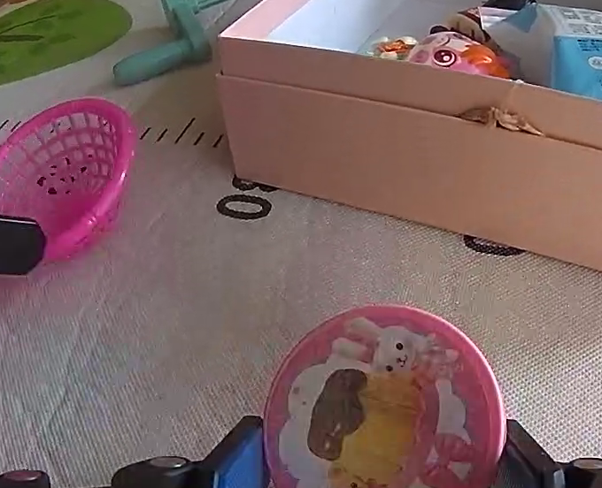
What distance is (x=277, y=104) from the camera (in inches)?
9.47

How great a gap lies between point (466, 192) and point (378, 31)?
0.174m

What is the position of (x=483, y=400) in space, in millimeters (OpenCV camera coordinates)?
(34, 30, 119)

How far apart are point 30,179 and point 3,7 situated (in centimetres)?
31.8

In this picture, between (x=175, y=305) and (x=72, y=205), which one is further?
(x=72, y=205)

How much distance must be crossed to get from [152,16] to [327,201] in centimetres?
24.2

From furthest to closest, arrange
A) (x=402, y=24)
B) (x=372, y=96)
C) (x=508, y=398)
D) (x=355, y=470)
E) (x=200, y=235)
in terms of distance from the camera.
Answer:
(x=402, y=24)
(x=200, y=235)
(x=372, y=96)
(x=508, y=398)
(x=355, y=470)

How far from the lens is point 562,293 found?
0.218 metres

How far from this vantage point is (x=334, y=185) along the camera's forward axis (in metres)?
0.255

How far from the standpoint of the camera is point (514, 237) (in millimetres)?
230

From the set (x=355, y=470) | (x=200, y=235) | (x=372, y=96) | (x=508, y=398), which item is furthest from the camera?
(x=200, y=235)

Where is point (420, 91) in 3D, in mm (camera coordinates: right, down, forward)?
(38, -50, 210)

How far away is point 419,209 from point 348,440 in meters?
0.132

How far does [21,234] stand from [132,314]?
5.6cm

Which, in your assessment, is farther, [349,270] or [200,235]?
[200,235]

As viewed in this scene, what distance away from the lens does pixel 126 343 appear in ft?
0.743

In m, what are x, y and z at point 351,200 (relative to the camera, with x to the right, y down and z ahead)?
(0.020, -0.017, 0.256)

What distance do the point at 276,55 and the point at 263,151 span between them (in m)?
0.046

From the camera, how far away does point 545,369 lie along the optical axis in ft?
0.646

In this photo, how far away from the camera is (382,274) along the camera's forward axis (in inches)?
9.25

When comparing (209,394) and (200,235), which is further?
(200,235)

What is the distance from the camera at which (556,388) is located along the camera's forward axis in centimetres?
19.1

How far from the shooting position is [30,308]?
244 mm
